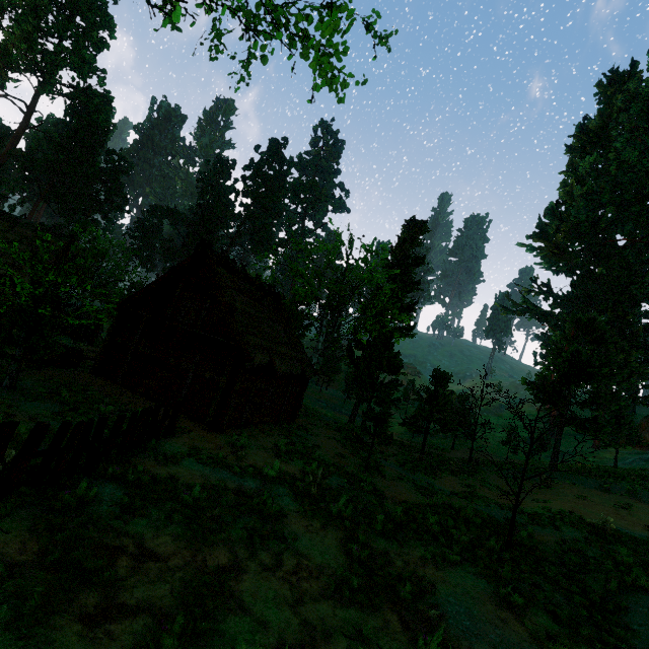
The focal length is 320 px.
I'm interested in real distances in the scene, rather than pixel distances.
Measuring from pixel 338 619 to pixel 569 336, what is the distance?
25.5 metres

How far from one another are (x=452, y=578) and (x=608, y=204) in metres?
59.6

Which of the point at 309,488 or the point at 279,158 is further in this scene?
the point at 279,158

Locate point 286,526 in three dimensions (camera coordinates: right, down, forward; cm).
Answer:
(-92, 489, 784)

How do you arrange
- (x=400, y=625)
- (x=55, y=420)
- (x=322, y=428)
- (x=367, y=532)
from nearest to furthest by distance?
(x=400, y=625) → (x=367, y=532) → (x=55, y=420) → (x=322, y=428)

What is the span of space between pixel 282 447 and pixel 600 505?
53.5 feet

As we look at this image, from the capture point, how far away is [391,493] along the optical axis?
1289 centimetres

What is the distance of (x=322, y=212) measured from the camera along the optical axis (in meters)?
67.0

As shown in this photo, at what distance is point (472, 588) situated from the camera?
23.6 ft

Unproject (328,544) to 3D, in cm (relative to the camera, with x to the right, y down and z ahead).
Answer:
(8, 519, 767)

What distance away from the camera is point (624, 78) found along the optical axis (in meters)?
58.5

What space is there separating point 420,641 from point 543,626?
10.8 ft

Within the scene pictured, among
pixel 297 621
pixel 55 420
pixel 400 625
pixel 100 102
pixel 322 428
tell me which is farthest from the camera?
pixel 100 102

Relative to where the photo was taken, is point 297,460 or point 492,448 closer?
point 297,460

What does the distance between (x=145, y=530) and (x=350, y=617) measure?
4.01m

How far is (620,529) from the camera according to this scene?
13188 mm

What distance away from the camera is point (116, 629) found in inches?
159

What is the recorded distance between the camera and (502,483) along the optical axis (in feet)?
67.5

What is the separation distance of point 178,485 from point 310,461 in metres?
6.24

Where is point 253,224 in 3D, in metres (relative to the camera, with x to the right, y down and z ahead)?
(-14.24, -19.89, 64.62)

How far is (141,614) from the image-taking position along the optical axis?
440cm

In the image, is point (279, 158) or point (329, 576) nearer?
point (329, 576)

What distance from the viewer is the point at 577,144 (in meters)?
61.1
